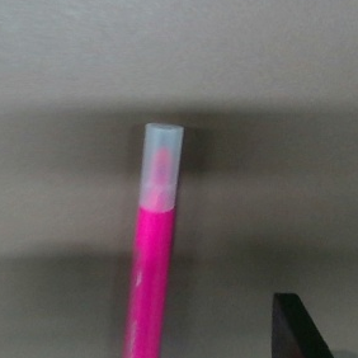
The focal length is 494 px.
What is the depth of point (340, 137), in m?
0.217
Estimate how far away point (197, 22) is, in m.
0.207
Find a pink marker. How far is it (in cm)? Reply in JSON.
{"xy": [154, 282], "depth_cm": 21.1}
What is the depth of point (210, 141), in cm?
21.6
